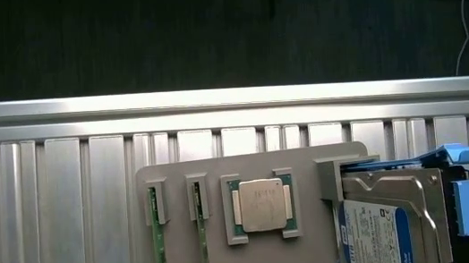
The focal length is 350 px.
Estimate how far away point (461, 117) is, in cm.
32.8
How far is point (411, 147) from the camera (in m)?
0.33
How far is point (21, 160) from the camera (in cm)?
31.4
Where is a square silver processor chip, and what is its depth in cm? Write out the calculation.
Location: (262, 200)
Edge pixels: (260, 180), (265, 230)
Size in the image = sqrt((265 - 260)**2 + (230 - 180)**2) = 50 px
Real size ~ 4.2 cm
Depth = focal length * real size / size in the image = 350 * 4.2 / 50 = 29.4 cm
